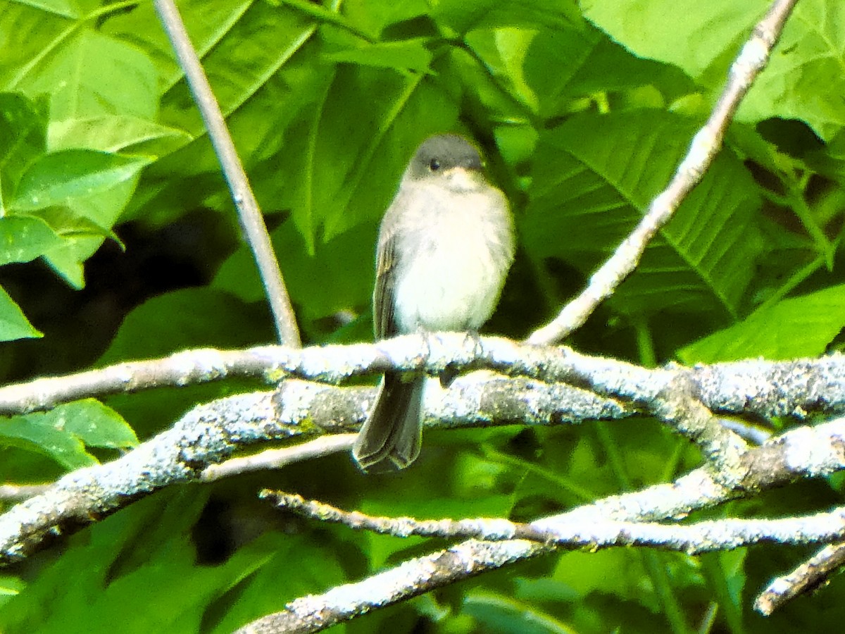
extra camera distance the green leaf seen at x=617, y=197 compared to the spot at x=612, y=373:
11.9 centimeters
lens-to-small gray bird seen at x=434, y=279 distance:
68.8 centimeters
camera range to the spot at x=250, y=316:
66.7 centimeters
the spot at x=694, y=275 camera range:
60.4 centimeters
